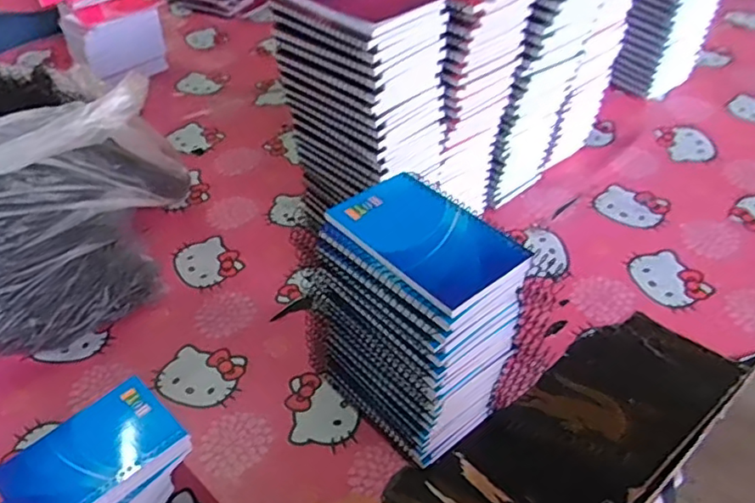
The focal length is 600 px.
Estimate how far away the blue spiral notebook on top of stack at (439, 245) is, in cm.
43.1
